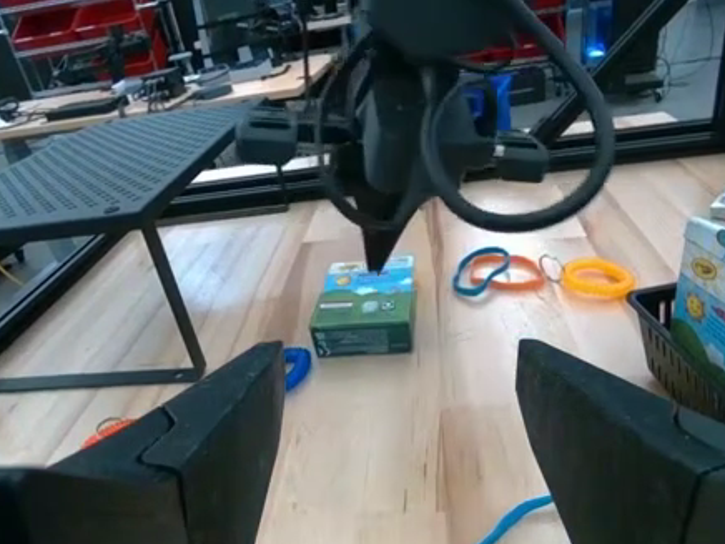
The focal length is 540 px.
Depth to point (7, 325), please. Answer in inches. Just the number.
19.1

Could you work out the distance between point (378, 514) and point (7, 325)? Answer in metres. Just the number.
0.402

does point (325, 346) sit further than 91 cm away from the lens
no

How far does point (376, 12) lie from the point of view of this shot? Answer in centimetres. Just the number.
20.8

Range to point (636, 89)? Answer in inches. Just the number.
132.6

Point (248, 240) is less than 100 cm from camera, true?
yes

